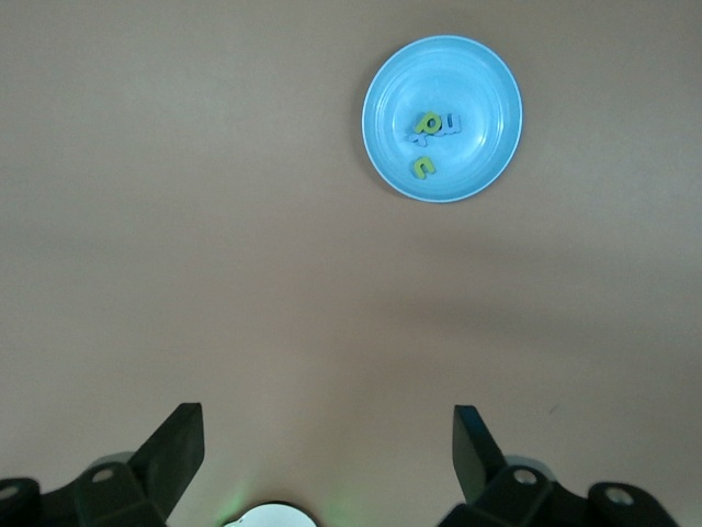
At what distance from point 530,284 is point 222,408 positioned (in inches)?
19.69

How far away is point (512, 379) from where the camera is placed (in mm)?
637

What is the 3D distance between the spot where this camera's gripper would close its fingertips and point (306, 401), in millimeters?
514

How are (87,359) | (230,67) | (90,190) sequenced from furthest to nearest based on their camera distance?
(87,359)
(90,190)
(230,67)

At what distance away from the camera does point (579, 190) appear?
1.872 ft

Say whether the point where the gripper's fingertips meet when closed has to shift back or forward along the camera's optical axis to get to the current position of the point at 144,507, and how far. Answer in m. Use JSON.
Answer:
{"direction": "back", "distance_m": 0.078}

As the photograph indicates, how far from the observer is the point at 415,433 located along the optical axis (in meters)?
0.662

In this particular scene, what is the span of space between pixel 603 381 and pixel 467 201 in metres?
0.346

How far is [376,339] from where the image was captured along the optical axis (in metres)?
0.627

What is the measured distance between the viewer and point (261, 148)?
0.569 meters

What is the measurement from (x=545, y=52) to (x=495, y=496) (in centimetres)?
58.4

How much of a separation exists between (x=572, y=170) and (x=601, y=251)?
12.3 centimetres

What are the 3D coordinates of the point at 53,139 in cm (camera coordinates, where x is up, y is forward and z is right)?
(17.4, 57.3, -41.0)

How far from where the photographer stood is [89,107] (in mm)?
562

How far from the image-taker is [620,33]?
0.527 m

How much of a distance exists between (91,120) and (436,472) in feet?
2.373

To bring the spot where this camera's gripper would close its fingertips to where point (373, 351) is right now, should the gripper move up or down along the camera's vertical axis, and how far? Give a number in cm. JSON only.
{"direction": "down", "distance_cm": 6.2}

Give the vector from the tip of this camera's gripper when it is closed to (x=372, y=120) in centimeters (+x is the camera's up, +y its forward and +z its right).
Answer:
(25.1, 37.7, 3.3)

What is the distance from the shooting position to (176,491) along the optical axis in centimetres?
12.9

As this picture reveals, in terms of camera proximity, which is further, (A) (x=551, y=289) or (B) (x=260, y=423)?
(B) (x=260, y=423)

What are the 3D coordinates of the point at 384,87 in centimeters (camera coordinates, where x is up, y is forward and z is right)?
(22.8, 53.3, 3.8)

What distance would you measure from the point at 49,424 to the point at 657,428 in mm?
955

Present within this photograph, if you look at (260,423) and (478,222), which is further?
(260,423)

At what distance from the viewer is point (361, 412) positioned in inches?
25.82

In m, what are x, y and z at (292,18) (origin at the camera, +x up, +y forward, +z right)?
(0.315, 0.532, -0.078)

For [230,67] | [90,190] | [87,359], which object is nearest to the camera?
[230,67]
